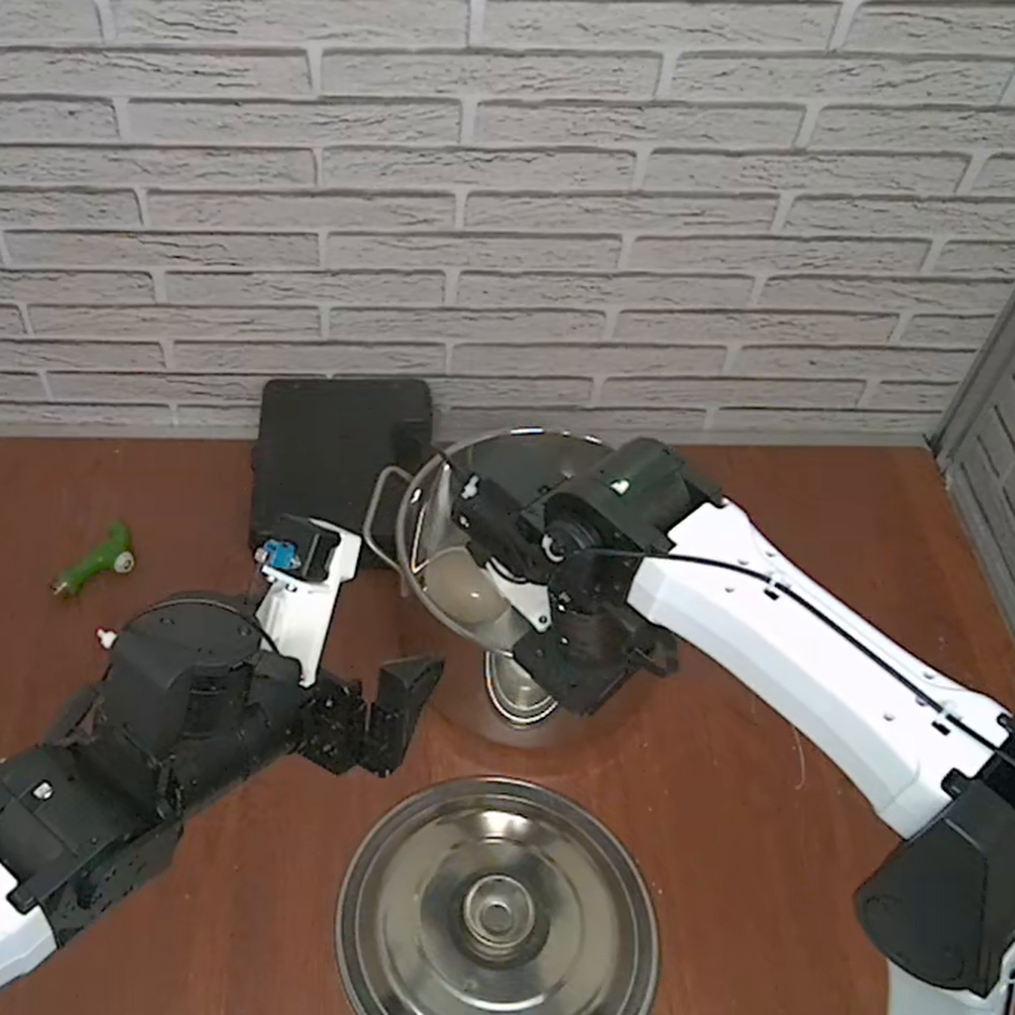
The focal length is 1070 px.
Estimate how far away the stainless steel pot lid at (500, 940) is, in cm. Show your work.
Edge pixels: (337, 940), (663, 940)
Actual size ≈ 26.5 cm
Size in pixels = 663 - 337 = 326 px
Depth = focal length * actual size / size in pixels = 1070 * 26.5 / 326 = 87.0 cm
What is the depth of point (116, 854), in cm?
50.3
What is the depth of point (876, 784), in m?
0.506
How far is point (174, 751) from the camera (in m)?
0.531
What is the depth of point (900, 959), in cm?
53.1
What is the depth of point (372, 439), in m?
1.166
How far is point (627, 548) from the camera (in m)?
0.552
